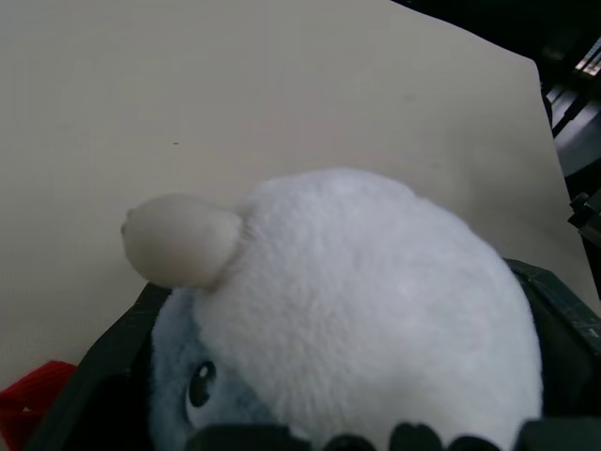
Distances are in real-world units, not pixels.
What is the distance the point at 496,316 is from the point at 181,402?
54 mm

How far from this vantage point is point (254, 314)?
0.183 feet

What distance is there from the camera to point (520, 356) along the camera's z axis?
6.0 centimetres

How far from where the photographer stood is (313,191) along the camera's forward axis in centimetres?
6.6

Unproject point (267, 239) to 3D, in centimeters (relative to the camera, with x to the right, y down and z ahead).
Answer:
(-0.5, 0.2, 6.0)

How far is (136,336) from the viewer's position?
2.63 inches

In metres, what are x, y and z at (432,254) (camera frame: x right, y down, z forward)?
(0.023, 0.005, 0.063)

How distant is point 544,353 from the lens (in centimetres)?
7.0

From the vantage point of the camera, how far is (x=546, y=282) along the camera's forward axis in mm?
76

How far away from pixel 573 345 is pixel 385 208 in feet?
0.136

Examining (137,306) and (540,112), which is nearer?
(137,306)

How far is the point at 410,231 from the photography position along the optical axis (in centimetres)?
6.5

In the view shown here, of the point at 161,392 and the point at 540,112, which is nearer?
the point at 161,392

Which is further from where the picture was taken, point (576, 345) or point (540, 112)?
point (540, 112)

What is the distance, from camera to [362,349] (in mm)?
54

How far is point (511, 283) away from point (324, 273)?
0.118 ft

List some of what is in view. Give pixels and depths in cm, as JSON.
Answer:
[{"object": "white plush toy", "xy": [377, 302], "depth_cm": 5.6}]

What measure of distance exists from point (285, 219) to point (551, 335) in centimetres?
5.5
